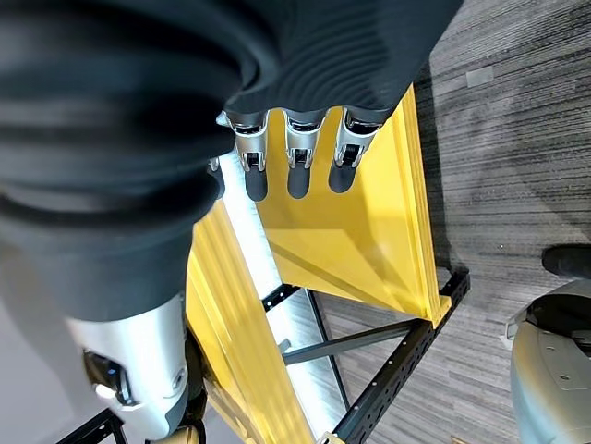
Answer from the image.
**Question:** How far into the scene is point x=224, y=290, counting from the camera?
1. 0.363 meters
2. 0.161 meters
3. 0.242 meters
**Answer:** 3. 0.242 meters

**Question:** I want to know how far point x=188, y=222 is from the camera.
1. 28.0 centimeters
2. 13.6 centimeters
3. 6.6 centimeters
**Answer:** 3. 6.6 centimeters

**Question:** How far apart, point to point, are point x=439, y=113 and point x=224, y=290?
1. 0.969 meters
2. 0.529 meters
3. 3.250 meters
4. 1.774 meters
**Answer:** 2. 0.529 meters

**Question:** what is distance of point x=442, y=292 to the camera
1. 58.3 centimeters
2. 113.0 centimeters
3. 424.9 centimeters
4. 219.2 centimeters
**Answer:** 1. 58.3 centimeters

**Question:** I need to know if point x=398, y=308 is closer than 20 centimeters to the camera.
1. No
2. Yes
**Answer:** 1. No

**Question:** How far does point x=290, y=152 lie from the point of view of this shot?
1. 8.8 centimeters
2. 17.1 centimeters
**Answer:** 2. 17.1 centimeters

